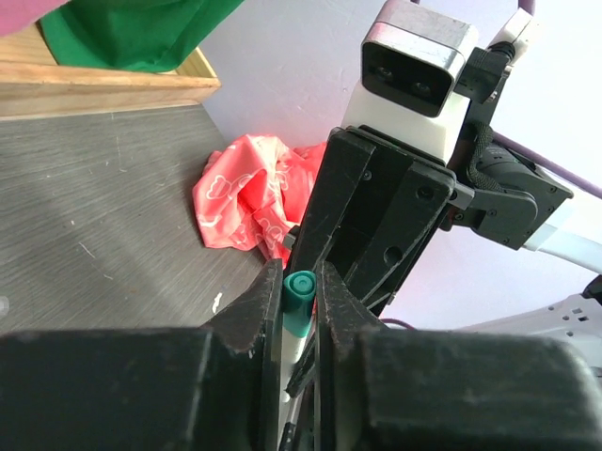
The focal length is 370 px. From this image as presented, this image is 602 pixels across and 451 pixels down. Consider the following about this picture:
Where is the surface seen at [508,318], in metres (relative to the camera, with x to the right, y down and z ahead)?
(0.244, 0.109, 0.430)

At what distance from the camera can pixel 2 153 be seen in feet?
0.870

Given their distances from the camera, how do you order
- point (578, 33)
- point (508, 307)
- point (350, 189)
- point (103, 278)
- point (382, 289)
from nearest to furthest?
1. point (350, 189)
2. point (382, 289)
3. point (103, 278)
4. point (578, 33)
5. point (508, 307)

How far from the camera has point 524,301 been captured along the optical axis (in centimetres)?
69.4

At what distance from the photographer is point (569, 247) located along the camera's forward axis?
0.293 metres

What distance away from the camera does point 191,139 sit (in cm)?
52.7

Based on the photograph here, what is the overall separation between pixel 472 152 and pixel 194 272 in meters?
0.289

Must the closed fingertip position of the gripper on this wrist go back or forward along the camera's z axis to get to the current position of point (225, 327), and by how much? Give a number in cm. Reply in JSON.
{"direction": "back", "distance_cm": 6.9}

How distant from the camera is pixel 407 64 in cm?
15.2

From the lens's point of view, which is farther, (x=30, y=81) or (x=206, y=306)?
(x=206, y=306)

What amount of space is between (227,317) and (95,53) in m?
0.427

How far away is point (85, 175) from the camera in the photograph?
32.3 centimetres

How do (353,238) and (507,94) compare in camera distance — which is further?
(507,94)

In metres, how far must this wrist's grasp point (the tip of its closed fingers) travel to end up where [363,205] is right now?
0.063

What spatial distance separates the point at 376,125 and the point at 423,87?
34 millimetres

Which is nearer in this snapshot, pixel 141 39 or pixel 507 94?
pixel 141 39

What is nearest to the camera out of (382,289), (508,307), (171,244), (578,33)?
(382,289)

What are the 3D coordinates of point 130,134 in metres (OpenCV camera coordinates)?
(-0.191, -0.103, 0.408)

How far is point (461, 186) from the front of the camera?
0.601 ft

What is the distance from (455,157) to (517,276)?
53.6 cm

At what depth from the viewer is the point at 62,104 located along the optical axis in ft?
1.023

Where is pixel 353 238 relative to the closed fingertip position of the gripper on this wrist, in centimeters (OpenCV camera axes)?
(3.0, -1.1, 5.0)

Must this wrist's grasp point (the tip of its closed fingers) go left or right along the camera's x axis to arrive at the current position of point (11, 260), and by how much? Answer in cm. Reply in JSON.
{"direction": "left", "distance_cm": 18.6}

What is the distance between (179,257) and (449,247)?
50.5cm

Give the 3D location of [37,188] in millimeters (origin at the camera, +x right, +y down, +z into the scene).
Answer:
(-201, -29, 276)

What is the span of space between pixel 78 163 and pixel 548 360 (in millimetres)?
371

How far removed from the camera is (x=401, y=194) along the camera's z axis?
17.2 cm
